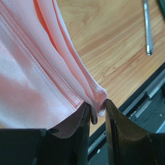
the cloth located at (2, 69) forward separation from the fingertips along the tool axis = 0.02 m.
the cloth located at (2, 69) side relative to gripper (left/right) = Left.
